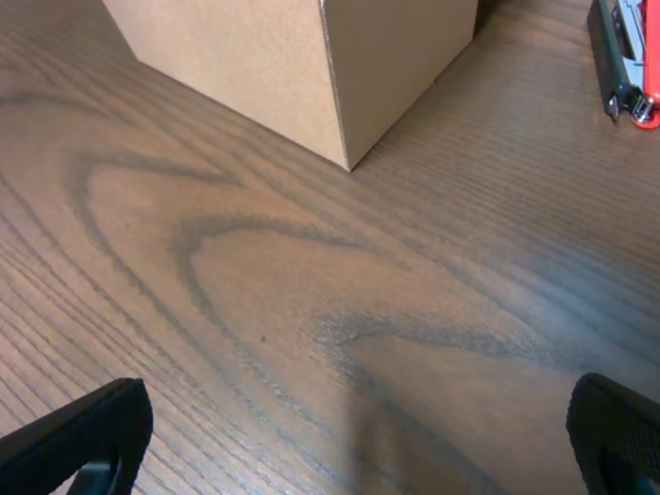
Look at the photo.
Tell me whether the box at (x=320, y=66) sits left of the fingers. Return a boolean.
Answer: true
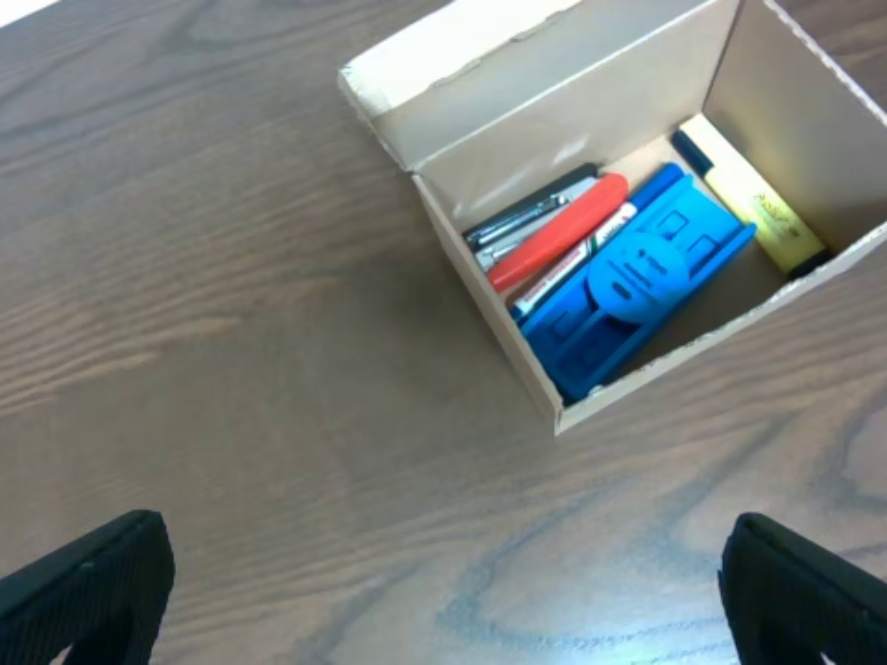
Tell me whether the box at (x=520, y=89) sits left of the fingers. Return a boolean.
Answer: false
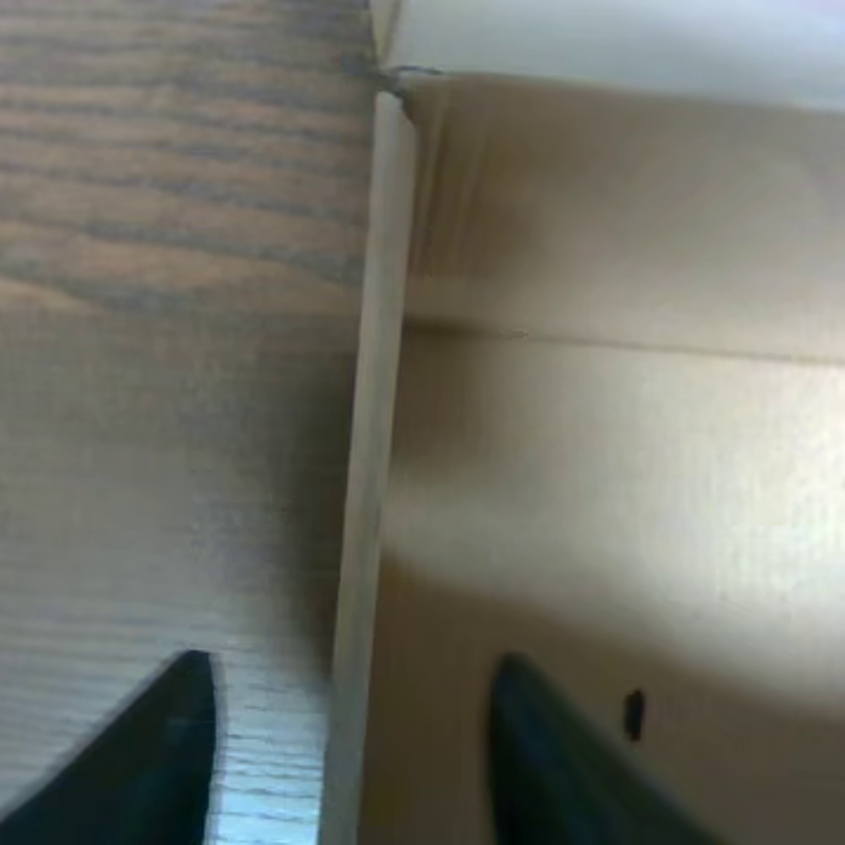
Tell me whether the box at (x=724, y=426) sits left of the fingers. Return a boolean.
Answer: false
